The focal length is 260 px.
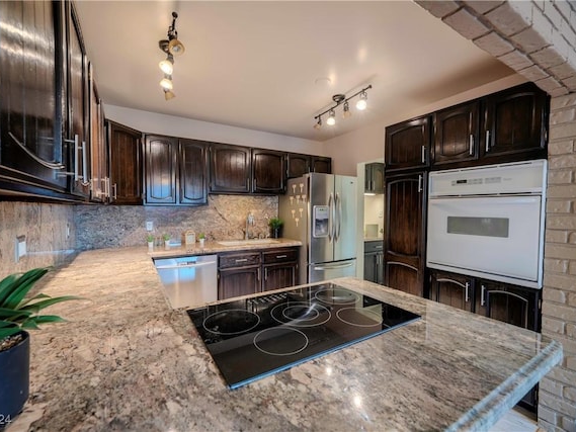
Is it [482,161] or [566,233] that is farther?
[482,161]

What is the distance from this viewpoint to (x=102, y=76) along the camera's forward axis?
2191 mm

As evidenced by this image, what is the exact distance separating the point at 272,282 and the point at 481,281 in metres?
2.12

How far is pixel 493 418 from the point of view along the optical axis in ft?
1.96

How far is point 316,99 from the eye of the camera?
2735 mm

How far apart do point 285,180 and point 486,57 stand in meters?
2.41

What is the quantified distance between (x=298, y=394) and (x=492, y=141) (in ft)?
7.25

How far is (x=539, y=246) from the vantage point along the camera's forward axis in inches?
66.6

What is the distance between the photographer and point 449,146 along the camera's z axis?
7.14 feet

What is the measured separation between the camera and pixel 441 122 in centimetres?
223

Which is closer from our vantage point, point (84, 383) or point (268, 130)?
point (84, 383)

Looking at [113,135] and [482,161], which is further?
[113,135]

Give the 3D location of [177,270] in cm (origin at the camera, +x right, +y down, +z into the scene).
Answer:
(-117, 58, 265)

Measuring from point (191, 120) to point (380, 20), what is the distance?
252 cm

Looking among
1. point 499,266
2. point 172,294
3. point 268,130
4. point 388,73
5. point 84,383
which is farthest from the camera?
point 268,130

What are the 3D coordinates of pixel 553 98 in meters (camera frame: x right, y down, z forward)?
(1.65, -0.73, 1.66)

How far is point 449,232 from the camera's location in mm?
2155

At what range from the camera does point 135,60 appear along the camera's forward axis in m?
1.96

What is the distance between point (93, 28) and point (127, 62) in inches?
15.2

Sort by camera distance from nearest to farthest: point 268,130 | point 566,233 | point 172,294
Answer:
point 566,233, point 172,294, point 268,130

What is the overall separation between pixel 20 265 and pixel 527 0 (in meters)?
2.54

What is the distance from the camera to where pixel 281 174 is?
368cm

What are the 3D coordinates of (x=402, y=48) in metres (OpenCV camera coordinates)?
(0.81, -1.20, 1.86)
